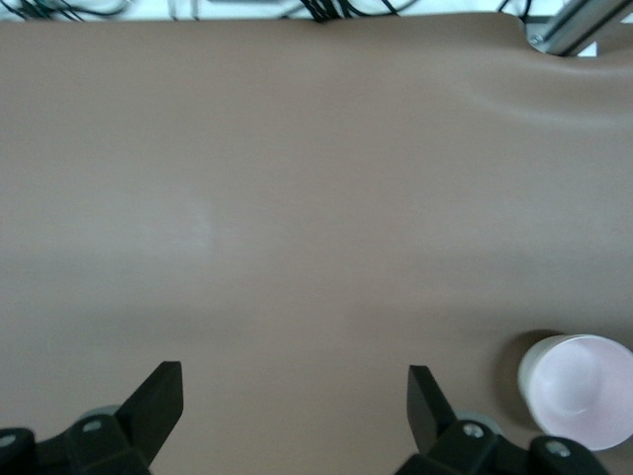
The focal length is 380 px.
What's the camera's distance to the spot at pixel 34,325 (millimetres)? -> Roughly 476mm
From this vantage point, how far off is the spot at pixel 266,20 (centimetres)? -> Roughly 47.3cm
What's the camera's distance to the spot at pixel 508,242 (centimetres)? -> Roughly 44.9cm
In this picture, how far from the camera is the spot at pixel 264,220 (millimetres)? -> Roughly 465mm
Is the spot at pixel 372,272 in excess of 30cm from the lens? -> Yes
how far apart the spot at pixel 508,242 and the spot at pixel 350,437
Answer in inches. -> Roughly 11.7in
